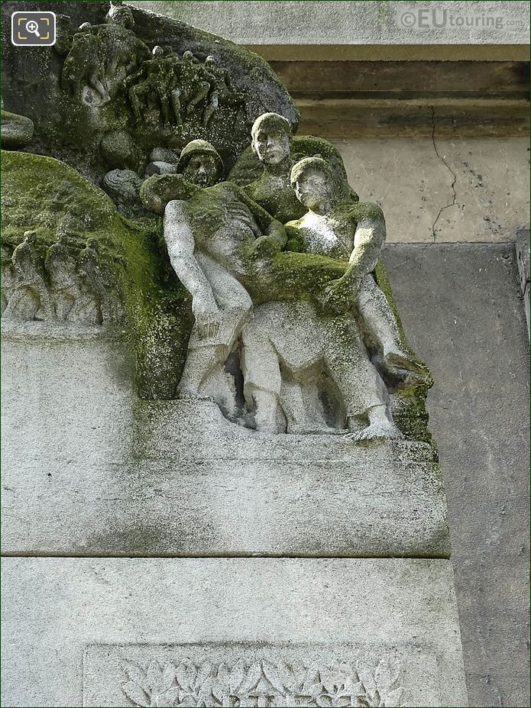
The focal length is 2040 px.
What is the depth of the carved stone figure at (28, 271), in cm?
769.5
